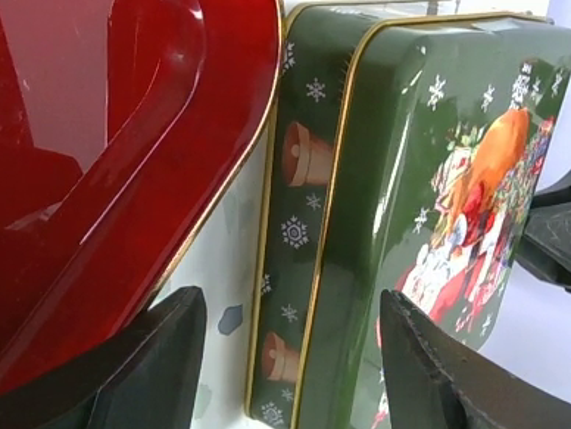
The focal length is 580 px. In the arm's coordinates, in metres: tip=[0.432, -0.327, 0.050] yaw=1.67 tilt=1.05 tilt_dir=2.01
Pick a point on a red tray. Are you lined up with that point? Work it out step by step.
Red tray: at (62, 9)
Where the gripper would land if it went straight down: (179, 251)
Error right in the image ≈ -0.025 m
Error up in the image ≈ 0.073 m
Image right, in the arm's axes = (cos(yaw), sin(yaw)) = (cos(1.67), sin(1.67)) = (-0.099, 0.995)
Image up, in the arm's axes = (-sin(yaw), cos(yaw)) = (-0.995, -0.099)
Move = error right * image right + error up * image up = -0.025 * (-0.099, 0.995) + 0.073 * (-0.995, -0.099) = (-0.070, -0.032) m
Target = tip + move = (0.432, -0.327) + (-0.070, -0.032) = (0.362, -0.359) m
Length of the move = sqrt((-0.070)^2 + (-0.032)^2) = 0.077 m
Lined up (within 0.02 m)? 0.077 >= 0.02, so no
